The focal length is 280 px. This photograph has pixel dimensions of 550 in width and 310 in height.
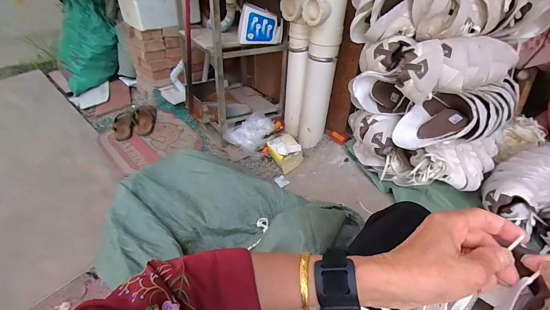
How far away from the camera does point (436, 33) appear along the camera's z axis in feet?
2.44

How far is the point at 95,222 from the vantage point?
1.20 metres

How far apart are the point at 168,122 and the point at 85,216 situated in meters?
0.56

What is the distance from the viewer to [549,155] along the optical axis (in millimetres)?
865

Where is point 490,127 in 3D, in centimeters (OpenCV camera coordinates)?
(59.0, -7.6, 77.2)

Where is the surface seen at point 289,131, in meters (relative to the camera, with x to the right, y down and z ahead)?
(0.070, -0.111, 1.319)

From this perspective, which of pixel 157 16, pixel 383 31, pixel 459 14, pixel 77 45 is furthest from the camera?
pixel 77 45

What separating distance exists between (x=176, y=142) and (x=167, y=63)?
0.46 metres

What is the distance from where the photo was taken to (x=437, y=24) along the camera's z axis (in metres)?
0.73

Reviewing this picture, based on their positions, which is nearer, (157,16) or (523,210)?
(523,210)

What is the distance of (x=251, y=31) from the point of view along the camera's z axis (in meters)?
1.11

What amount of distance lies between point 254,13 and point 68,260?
3.982 ft

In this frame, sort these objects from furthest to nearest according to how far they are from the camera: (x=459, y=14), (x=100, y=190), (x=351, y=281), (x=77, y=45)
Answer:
(x=77, y=45) → (x=100, y=190) → (x=459, y=14) → (x=351, y=281)

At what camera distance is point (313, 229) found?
0.62 metres

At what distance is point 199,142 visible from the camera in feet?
4.41

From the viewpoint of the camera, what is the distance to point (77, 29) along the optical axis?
1613mm

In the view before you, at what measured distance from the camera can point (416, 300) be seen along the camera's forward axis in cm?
23.9

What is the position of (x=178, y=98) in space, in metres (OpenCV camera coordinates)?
(-0.514, -0.301, 1.502)

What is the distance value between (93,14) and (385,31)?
1723 mm

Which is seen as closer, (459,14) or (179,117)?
(459,14)

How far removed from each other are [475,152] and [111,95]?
5.912 ft

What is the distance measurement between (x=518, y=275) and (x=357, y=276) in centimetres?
14.6

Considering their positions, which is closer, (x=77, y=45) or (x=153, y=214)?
(x=153, y=214)
